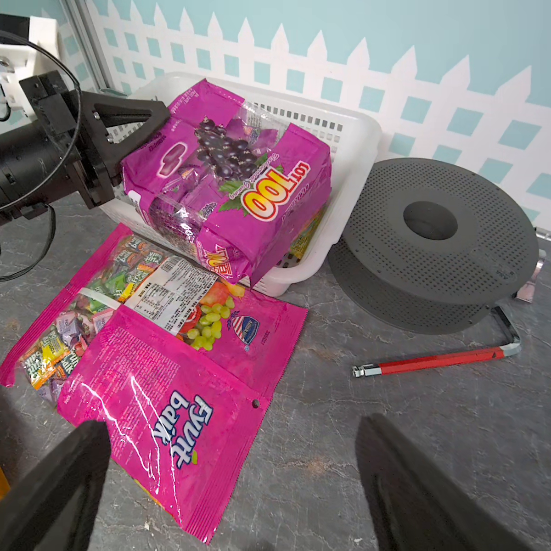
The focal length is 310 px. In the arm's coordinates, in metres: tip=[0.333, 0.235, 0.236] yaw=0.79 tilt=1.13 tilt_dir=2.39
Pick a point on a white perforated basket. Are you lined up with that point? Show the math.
White perforated basket: pixel (352, 143)
Going straight down, the gripper lands at: (249, 498)
Offset right in the picture ≈ 0.149 m
Offset up in the picture ≈ 0.361 m
Picture right, in the arm's axes = (cos(yaw), sin(yaw)) = (cos(0.79), sin(0.79)) = (0.704, 0.710)
Picture up, in the arm's axes = (-sin(yaw), cos(yaw)) = (-0.710, 0.704)
Move = offset right × picture right + offset up × picture up = 0.149 × (0.704, 0.710) + 0.361 × (-0.710, 0.704) = (-0.151, 0.360) m
Goal = tip + move = (0.333, 0.235) + (-0.151, 0.360) = (0.182, 0.595) m
Distance to move = √((-0.151)² + 0.360²) = 0.390 m
Lined up (within 0.02 m)? 0.390 ≥ 0.02, so no
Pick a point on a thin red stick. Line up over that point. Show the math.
Thin red stick: pixel (437, 360)
Going straight down, the gripper lands at: (249, 498)
Offset right in the picture ≈ 0.197 m
Offset up in the picture ≈ 0.109 m
Picture right, in the arm's axes = (cos(yaw), sin(yaw)) = (cos(0.79), sin(0.79)) = (0.704, 0.710)
Picture up, in the arm's axes = (-sin(yaw), cos(yaw)) = (-0.710, 0.704)
Move = offset right × picture right + offset up × picture up = 0.197 × (0.704, 0.710) + 0.109 × (-0.710, 0.704) = (0.061, 0.217) m
Goal = tip + move = (0.333, 0.235) + (0.061, 0.217) = (0.394, 0.452) m
Distance to move = √(0.061² + 0.217²) = 0.225 m
Lined up before the move (within 0.02 m)? 0.225 ≥ 0.02, so no
